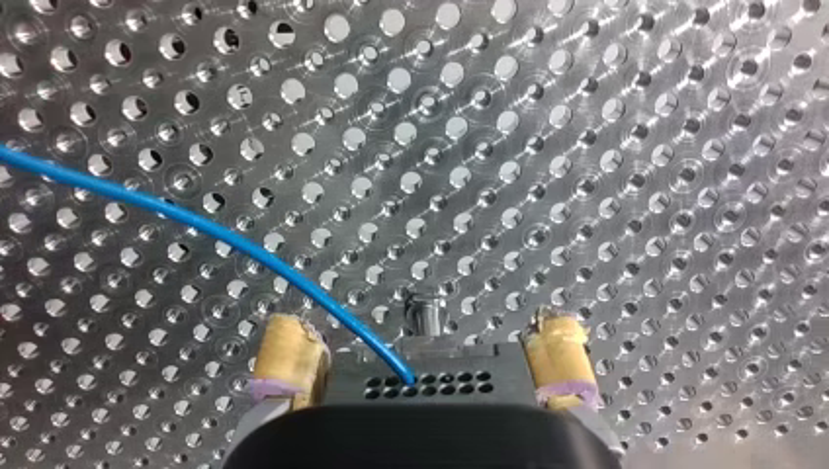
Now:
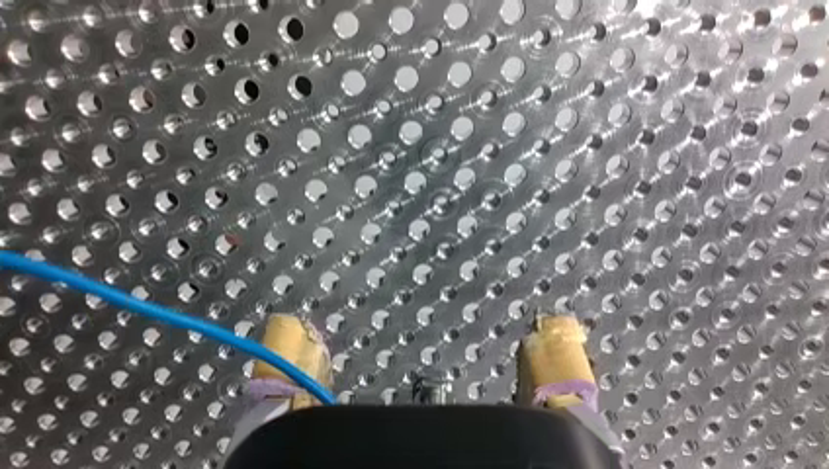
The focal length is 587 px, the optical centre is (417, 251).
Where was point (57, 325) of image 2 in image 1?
[49, 289]
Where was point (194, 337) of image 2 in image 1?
[187, 297]
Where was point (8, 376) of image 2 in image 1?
[3, 341]
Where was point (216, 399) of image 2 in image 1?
[213, 359]
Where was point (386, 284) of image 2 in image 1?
[378, 238]
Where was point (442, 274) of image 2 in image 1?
[436, 227]
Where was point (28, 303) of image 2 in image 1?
[18, 267]
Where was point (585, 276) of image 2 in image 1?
[581, 225]
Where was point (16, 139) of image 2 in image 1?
out of view
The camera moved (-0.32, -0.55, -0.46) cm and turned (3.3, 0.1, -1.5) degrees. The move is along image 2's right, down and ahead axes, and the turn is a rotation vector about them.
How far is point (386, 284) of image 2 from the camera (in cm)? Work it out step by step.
In image 1: (378, 238)
Lens distortion: small
Without the rotation = (378, 238) rotated by (-3.3, -0.1, 1.5) degrees = (377, 271)
Shift in y = 271 - 284 = -13 px
Pixels from centre = 271 - 251 = 20 px
Depth = (focal length × move down - pixels from centre × move ahead) / shift = (587 × (-0.55) - 20 × (-0.46)) / (-13) = (-322.85 - (-9.2)) / (-13) = -313.65 / (-13) = 24.1 cm
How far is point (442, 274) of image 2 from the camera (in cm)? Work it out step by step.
In image 1: (436, 227)
Lens distortion: small
Without the rotation = (436, 227) rotated by (-3.3, -0.1, 1.5) degrees = (435, 261)
Shift in y = 261 - 274 = -13 px
Pixels from centre = 261 - 251 = 10 px
Depth = (focal length × move down - pixels from centre × move ahead) / shift = (587 × (-0.55) - 10 × (-0.46)) / (-13) = (-322.85 - (-4.6)) / (-13) = -318.25 / (-13) = 24.5 cm
